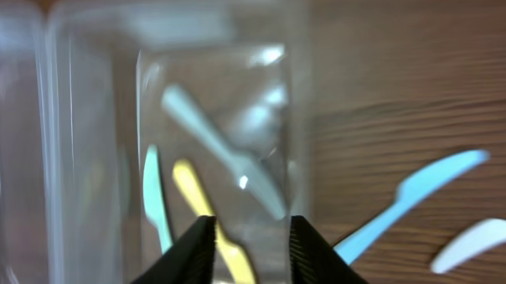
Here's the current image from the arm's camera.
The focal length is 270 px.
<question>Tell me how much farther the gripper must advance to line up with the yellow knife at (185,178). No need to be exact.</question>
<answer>roughly 163 mm</answer>
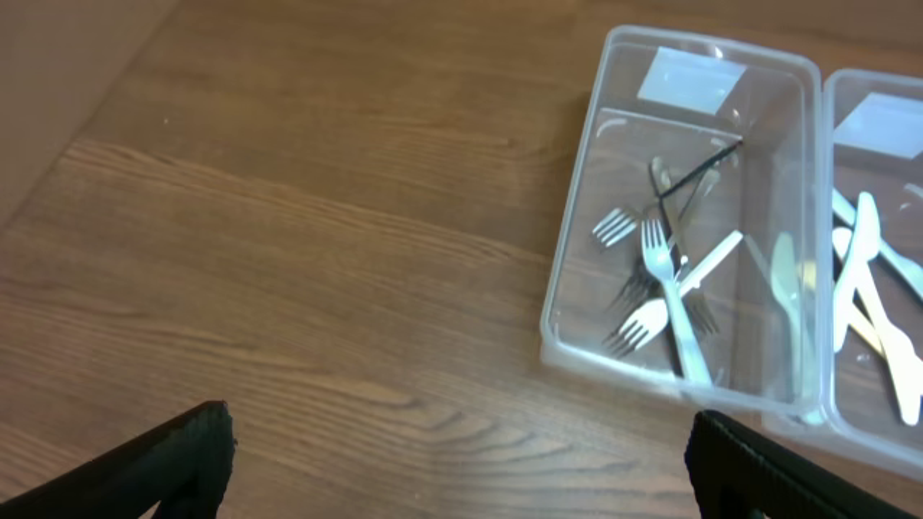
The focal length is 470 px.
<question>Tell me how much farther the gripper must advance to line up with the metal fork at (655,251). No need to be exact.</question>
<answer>roughly 313 mm</answer>
